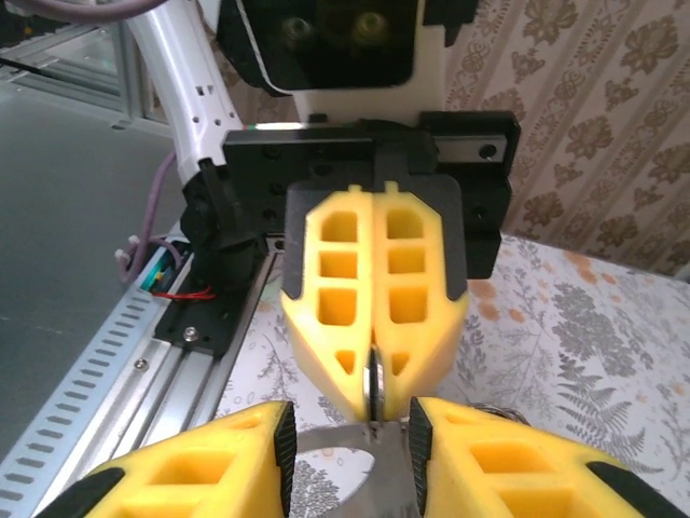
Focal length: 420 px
The estimated depth of the spot at pixel column 430, row 503 from the camera is 7.6 cm.
The distance of the spot at pixel column 455, row 428 from the spot at pixel column 54, row 186 is about 60.0 cm.
Of the spot at pixel column 366, row 304 and the spot at pixel column 54, row 186, the more remote from the camera is the spot at pixel column 54, row 186.
The image puts the spot at pixel column 104, row 336 at a depth of 39.0 cm.
The image puts the spot at pixel column 222, row 428 at a depth of 7.5 cm.
